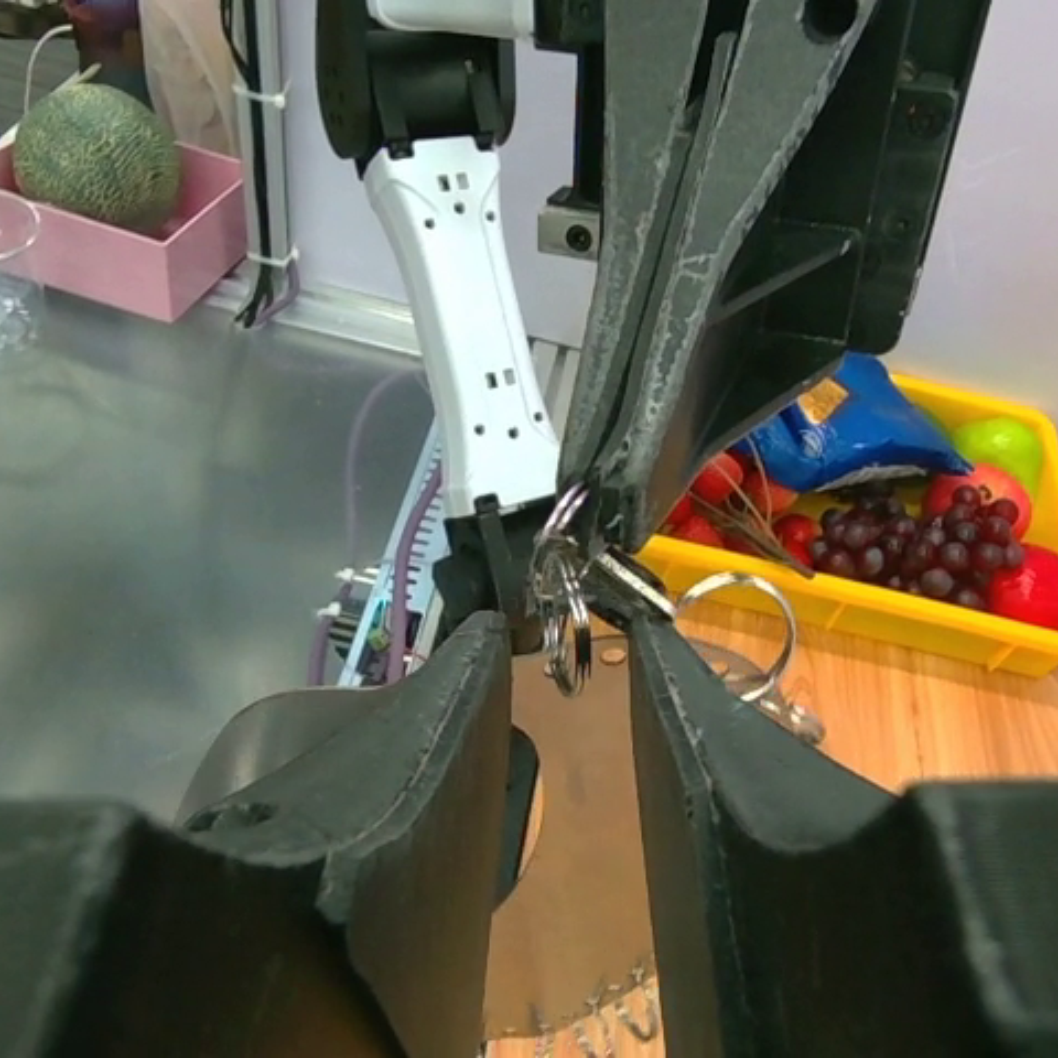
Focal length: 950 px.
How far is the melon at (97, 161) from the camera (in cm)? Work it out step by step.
Real size ≈ 10.2 cm
Edge pixels: (81, 215), (120, 91)
Apparent size = √((120 − 81)² + (215 − 91)²) = 130 px
Depth = focal length × real size ÷ apparent size = 950 × 10.2 ÷ 130 = 74.5 cm
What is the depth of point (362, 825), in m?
0.070
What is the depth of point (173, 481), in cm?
65.8
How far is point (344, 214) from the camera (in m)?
0.752
